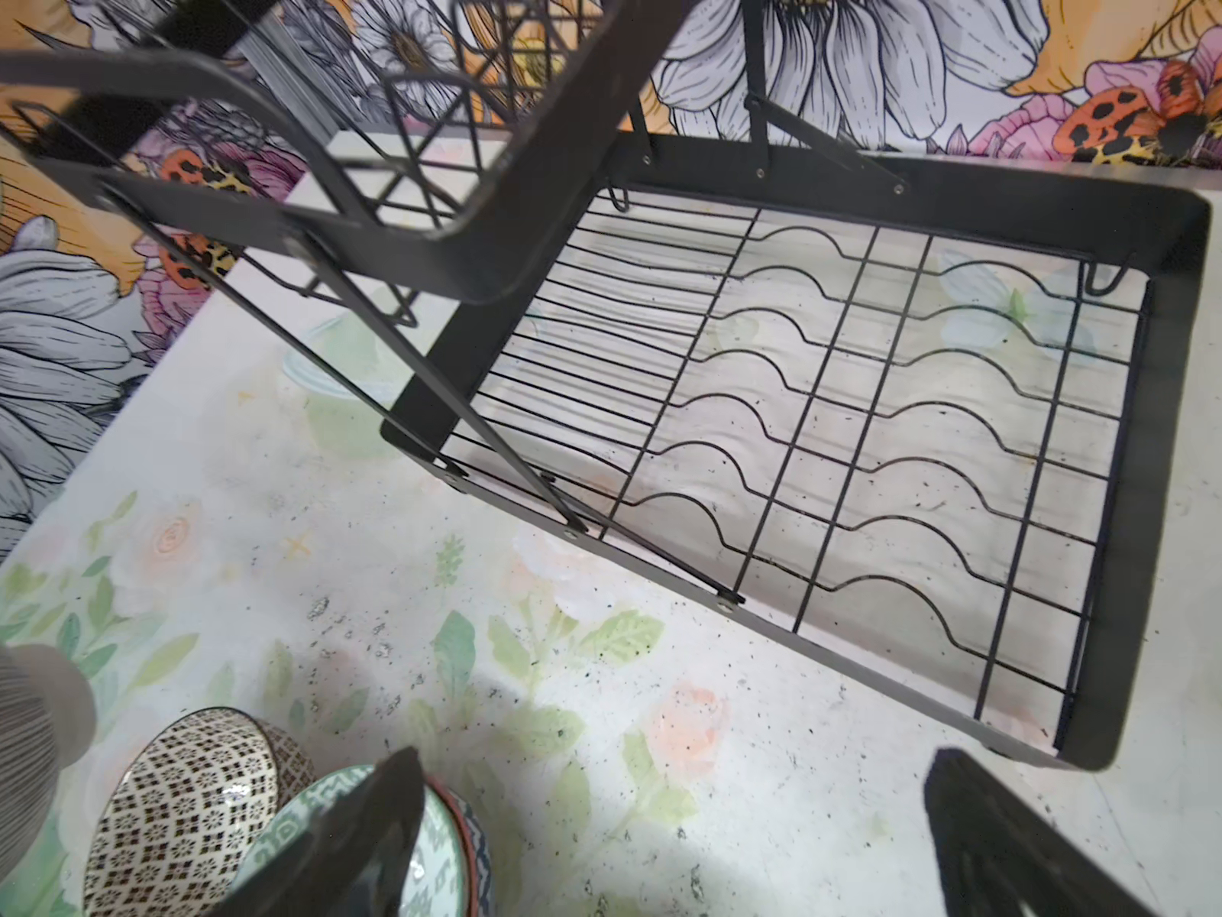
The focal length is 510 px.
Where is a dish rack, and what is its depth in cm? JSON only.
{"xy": [809, 371], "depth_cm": 34.2}
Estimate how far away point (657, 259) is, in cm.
41.4
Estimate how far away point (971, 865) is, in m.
0.078
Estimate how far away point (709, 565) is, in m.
0.318
